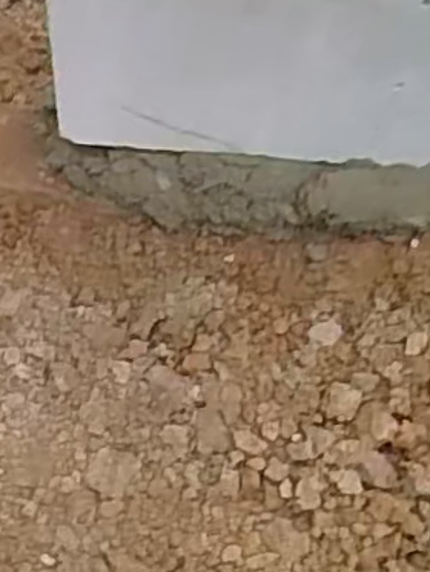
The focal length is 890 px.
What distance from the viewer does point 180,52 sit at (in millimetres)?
732

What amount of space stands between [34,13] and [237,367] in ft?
1.48

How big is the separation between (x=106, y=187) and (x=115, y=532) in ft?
1.04

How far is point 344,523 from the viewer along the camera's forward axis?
0.74 meters

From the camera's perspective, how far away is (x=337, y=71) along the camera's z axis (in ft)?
2.44

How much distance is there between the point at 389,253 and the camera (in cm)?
83.8

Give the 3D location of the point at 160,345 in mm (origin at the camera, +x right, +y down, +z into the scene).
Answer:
(-50, 55, 817)

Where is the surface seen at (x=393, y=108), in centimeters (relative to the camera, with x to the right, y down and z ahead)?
(14.6, -14.5, 77.4)

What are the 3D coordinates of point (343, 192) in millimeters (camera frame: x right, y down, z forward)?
(113, -82, 820)

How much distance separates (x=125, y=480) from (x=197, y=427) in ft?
0.26

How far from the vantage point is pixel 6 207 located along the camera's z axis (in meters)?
0.86

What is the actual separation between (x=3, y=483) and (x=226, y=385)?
0.22m

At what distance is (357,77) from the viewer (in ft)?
2.46

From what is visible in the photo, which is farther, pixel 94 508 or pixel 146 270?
pixel 146 270

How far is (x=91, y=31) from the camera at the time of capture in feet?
2.36

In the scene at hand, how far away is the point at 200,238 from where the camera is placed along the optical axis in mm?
847

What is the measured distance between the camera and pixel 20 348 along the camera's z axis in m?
0.81

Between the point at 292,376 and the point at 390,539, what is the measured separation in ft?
0.54

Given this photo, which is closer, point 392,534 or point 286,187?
point 392,534

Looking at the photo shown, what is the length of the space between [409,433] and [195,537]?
201 mm

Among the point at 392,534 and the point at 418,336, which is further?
the point at 418,336
